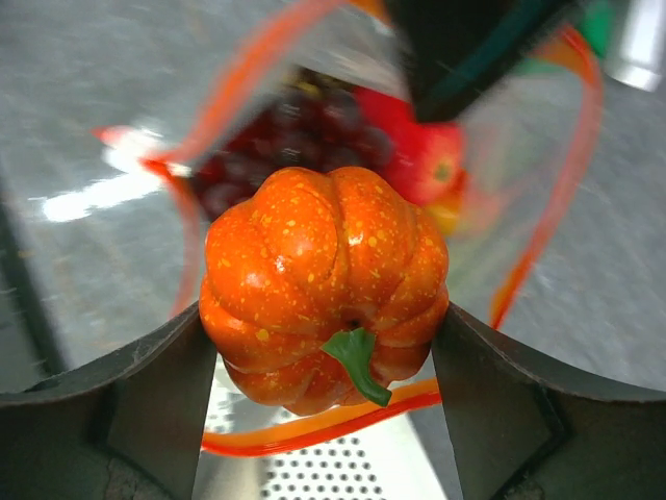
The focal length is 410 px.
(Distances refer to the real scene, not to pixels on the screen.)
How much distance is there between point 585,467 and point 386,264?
0.059m

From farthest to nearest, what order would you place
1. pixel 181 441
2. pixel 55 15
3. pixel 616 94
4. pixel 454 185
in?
pixel 616 94
pixel 55 15
pixel 454 185
pixel 181 441

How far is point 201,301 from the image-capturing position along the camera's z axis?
0.391ft

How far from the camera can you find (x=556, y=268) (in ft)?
1.199

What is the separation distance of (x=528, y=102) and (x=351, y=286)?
0.336 metres

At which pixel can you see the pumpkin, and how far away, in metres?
(317, 260), 0.101 metres

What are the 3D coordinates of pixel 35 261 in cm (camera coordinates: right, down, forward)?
(-23.2, 0.9, 31.6)

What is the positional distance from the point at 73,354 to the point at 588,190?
46.3 cm

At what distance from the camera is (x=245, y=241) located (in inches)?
4.23

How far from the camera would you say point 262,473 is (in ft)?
1.062

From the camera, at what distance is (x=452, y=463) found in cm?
35.8

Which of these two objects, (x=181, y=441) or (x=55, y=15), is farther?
(x=55, y=15)

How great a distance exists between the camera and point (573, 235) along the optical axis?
1.203 feet

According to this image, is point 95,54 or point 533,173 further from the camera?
point 533,173

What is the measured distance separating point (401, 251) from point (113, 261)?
288mm

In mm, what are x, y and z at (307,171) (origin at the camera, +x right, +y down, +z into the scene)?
(-7, -22, 115)

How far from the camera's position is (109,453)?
7.1 cm

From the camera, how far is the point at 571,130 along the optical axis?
0.364m
